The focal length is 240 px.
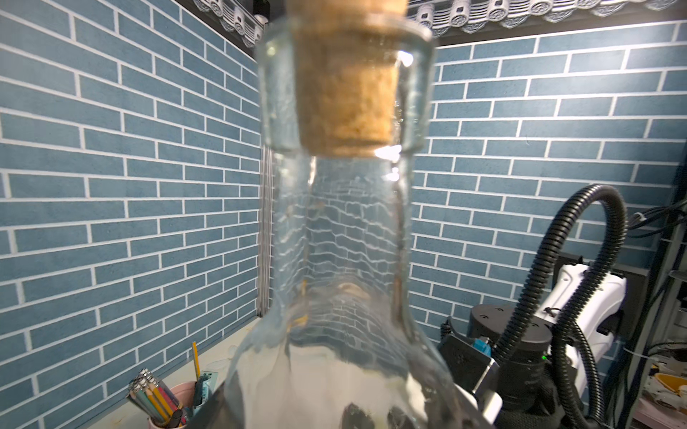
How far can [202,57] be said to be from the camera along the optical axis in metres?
0.599

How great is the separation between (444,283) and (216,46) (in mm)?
859

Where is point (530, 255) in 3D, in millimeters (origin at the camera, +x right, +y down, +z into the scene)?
(482, 60, 594)

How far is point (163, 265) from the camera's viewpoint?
23.63 inches

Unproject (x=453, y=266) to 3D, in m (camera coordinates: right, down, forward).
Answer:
(0.325, 0.095, 0.664)

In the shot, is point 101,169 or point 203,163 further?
point 203,163

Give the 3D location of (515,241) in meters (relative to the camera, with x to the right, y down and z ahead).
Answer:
(0.452, 0.026, 0.601)

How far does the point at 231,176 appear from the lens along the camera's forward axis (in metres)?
0.747

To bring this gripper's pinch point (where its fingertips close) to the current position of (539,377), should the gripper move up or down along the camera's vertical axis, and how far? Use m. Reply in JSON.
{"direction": "down", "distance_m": 0.060}

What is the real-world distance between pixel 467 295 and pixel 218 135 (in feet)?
2.660

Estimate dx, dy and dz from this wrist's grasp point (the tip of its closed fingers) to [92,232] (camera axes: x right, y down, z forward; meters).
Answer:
(-0.470, -0.047, 0.369)

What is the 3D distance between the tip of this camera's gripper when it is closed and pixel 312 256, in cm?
4.2

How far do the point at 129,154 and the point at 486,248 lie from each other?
0.853 meters

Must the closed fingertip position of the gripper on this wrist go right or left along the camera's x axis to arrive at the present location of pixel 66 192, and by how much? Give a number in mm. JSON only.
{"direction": "left", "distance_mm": 473}

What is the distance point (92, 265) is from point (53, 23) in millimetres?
385

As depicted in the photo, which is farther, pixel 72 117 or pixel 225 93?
pixel 225 93

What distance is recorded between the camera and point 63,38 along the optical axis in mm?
394

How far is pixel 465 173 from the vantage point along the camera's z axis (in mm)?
622

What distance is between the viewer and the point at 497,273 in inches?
24.61

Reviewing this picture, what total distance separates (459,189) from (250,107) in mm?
667

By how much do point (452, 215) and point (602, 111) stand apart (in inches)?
13.75

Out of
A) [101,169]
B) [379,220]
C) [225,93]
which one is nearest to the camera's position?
[379,220]

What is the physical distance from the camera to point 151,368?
0.612 m

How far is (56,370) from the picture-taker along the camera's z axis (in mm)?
443

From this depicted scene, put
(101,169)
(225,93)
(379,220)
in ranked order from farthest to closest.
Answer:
(225,93) > (101,169) > (379,220)

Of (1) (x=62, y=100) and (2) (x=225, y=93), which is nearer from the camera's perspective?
(1) (x=62, y=100)

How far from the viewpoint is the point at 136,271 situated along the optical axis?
0.547 meters
